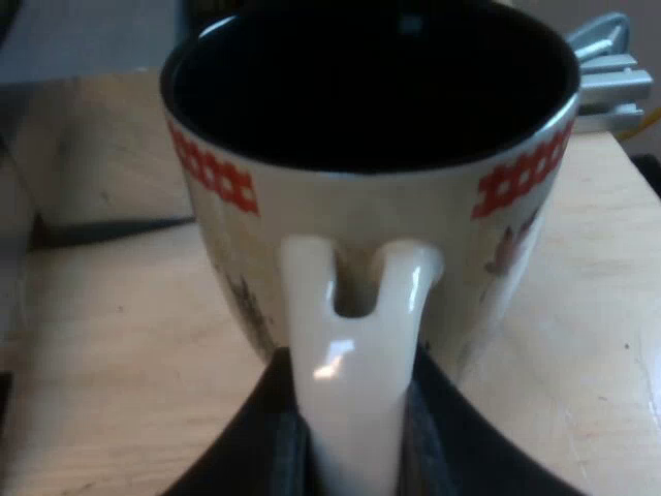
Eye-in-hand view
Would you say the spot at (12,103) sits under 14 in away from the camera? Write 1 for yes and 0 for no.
1
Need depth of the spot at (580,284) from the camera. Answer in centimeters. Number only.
27
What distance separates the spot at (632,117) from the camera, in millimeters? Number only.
342
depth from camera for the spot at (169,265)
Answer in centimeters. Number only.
29
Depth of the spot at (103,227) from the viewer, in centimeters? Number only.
31
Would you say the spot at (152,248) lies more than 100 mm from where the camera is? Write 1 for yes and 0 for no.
1
